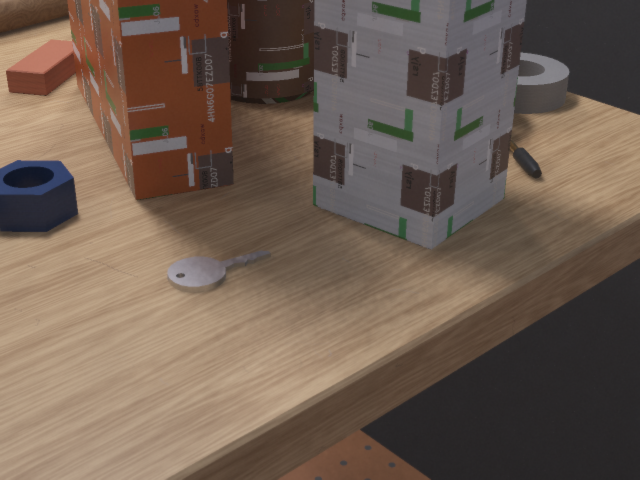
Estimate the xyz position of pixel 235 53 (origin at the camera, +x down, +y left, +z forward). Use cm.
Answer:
(-11.5, 5.2, 60.7)

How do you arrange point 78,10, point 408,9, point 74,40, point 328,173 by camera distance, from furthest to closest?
point 74,40
point 78,10
point 328,173
point 408,9

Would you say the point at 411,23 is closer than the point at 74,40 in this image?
Yes

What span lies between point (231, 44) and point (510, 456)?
2.775 ft

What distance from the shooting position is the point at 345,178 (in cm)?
48.2

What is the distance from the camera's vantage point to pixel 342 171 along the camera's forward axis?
1.581ft

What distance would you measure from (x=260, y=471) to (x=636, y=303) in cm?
78.2

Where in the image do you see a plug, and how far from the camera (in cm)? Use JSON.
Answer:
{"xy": [525, 161], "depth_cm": 53.8}

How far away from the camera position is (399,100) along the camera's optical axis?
0.443 metres

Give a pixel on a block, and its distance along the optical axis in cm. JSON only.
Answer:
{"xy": [42, 69], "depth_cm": 63.2}

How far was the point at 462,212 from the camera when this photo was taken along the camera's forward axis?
47.9 cm

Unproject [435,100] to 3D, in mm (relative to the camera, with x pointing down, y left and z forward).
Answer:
(-61, -50, 431)

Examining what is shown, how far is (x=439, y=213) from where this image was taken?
18.10 inches

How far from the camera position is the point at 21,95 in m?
0.635

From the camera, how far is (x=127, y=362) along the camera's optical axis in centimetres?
38.7

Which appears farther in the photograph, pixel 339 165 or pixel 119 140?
pixel 119 140

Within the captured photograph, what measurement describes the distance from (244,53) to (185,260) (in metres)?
0.200

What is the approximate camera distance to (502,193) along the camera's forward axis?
508 millimetres

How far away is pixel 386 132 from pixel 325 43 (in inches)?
1.98
